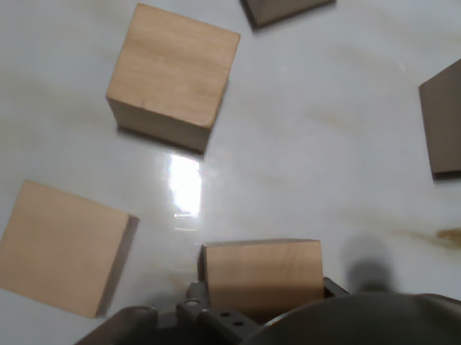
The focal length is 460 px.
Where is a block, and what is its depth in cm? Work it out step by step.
Position in the image: (175, 60)
Opposite edges: (117, 61), (222, 94)
Span in the image = sqrt((222 - 117)^2 + (94 - 61)^2) = 110 px
Real span: about 5.0 cm
Depth = focal length * real span / span in the image = 460 * 5.0 / 110 = 20.9 cm
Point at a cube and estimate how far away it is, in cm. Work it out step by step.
Position in the image: (66, 237)
Opposite edges: (45, 303), (81, 197)
Span in the image = sqrt((81 - 45)^2 + (303 - 197)^2) = 112 px
Real span: about 4.8 cm
Depth = focal length * real span / span in the image = 460 * 4.8 / 112 = 19.7 cm
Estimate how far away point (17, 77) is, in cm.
25.9
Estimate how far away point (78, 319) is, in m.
0.24
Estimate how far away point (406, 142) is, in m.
0.26
